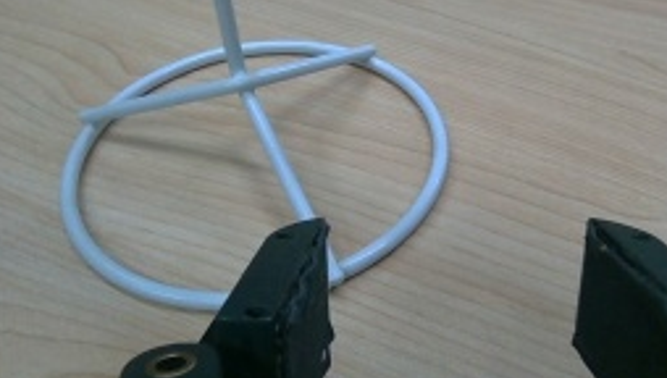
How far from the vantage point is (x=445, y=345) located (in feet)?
0.51

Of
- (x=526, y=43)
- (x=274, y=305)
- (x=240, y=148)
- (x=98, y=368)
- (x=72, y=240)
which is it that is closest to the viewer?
(x=274, y=305)

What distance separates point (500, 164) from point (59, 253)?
0.15 meters

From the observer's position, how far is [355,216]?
191 millimetres

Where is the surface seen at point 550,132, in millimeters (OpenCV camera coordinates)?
(83, -22, 211)

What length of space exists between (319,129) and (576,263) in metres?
0.11

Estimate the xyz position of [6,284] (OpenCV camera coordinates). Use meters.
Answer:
(-0.098, 0.030, 0.185)

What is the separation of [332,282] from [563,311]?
68 mm

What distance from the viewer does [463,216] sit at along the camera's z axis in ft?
0.61

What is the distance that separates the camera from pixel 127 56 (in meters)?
0.27

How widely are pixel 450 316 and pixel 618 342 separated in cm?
7.9

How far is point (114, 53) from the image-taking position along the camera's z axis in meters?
0.27

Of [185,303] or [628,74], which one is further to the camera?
[628,74]

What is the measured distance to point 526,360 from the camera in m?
0.15

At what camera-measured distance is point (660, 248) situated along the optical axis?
0.08 metres

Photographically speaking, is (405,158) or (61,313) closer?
(61,313)

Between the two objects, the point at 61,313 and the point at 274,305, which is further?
the point at 61,313

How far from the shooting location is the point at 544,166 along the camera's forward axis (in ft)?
0.65

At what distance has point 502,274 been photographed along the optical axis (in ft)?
0.55

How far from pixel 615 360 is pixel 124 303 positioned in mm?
140

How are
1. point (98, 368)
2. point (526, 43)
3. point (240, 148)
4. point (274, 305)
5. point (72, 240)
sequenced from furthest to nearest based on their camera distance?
point (526, 43)
point (240, 148)
point (72, 240)
point (98, 368)
point (274, 305)

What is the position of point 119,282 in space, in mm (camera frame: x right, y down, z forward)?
(-63, 28, 177)

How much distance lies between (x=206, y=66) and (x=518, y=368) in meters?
0.18
